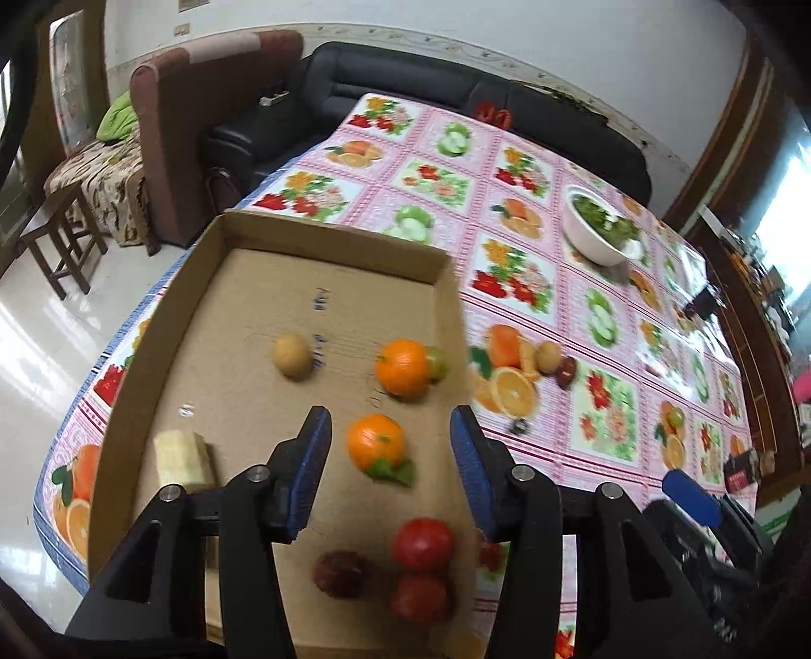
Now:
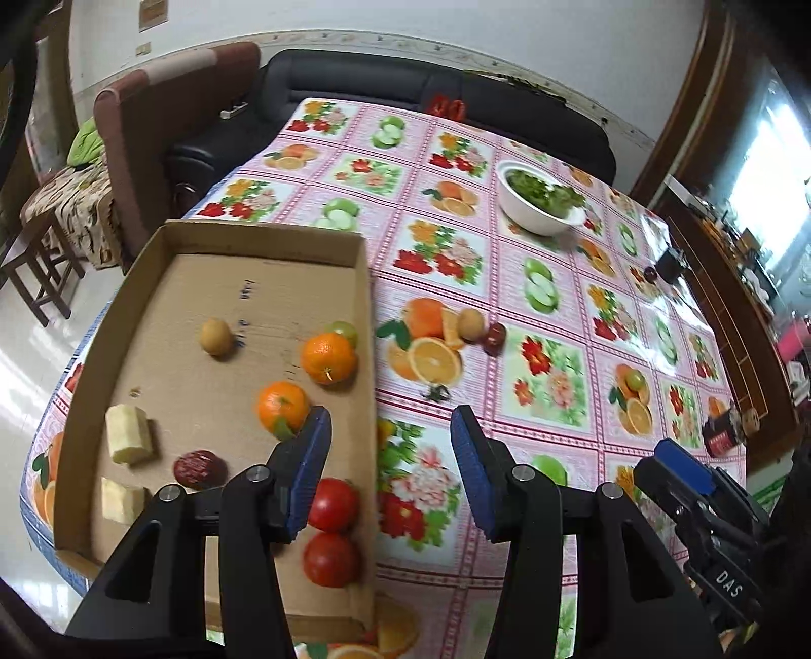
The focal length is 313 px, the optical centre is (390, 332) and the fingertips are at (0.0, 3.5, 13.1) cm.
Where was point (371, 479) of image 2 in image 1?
[467, 519]
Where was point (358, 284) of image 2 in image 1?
[440, 304]
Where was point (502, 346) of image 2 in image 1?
[572, 380]
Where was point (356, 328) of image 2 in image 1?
[442, 353]
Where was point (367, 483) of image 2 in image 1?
[463, 523]
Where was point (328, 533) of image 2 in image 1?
[420, 574]
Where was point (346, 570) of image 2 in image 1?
[439, 610]
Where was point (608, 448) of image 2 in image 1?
[651, 482]
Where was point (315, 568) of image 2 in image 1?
[404, 608]
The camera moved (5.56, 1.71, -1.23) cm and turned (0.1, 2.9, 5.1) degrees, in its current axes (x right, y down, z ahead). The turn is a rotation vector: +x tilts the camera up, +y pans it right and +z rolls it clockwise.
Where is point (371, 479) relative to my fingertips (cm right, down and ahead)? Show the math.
Same point in image 1: (467, 519)
Lens distortion: too large to triangulate
Depth by eye ≈ 15.5 cm
Right of the camera ≈ -1.0 cm
Down from the camera ≈ 7.9 cm
Offset = (right, down, depth) - fingertips = (-1.0, 7.9, 15.5) - (0.0, 3.5, 13.1) = (-1.0, 4.4, 2.4) cm
Would the fingertips close on that exact spot? no
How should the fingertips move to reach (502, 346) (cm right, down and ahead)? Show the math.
Same point in image 1: (572, 380)
Lens distortion: too large to triangulate
Depth by eye ≈ 27.3 cm
Right of the camera ≈ 10.2 cm
Down from the camera ≈ 1.3 cm
Offset = (right, down, depth) - fingertips = (10.2, 1.3, 27.3) - (0.0, 3.5, 13.1) = (10.2, -2.2, 14.2) cm
Would the fingertips close on that exact spot? no
